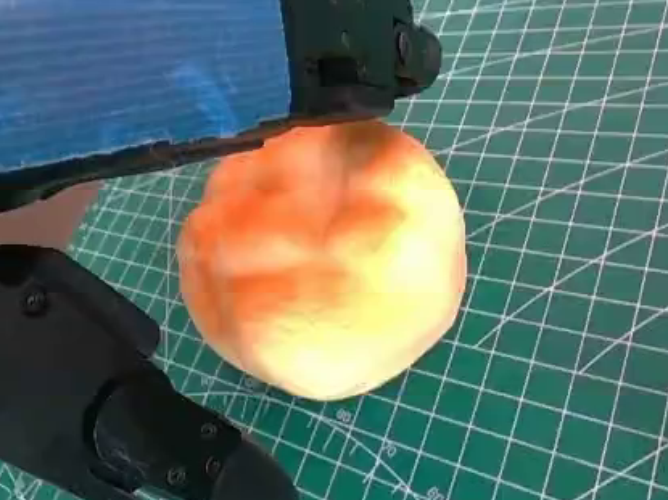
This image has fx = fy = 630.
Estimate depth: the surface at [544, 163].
Depth: 18 cm.
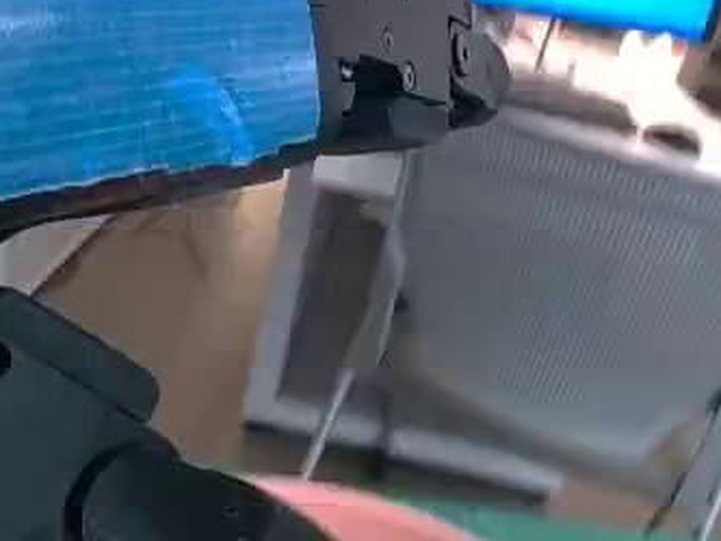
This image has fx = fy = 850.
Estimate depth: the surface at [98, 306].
Depth: 187 cm.
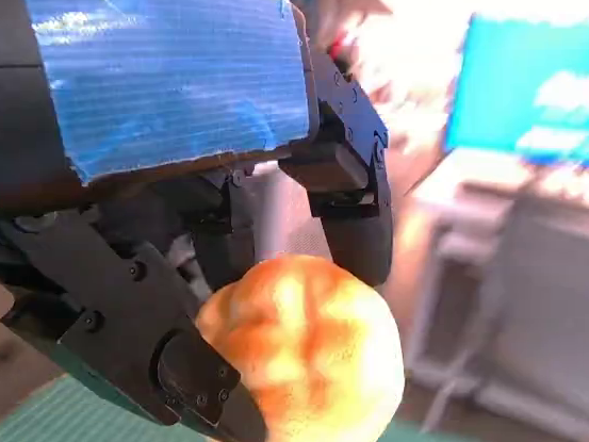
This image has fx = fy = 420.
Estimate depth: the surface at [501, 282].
Depth: 87 cm.
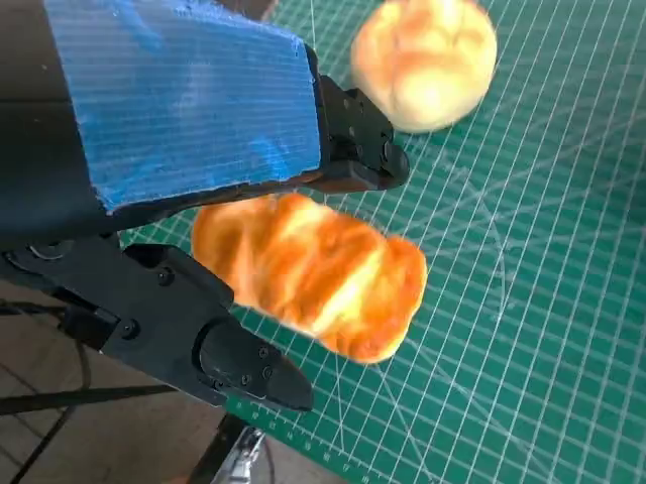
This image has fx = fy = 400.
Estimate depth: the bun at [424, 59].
Depth: 20 cm.
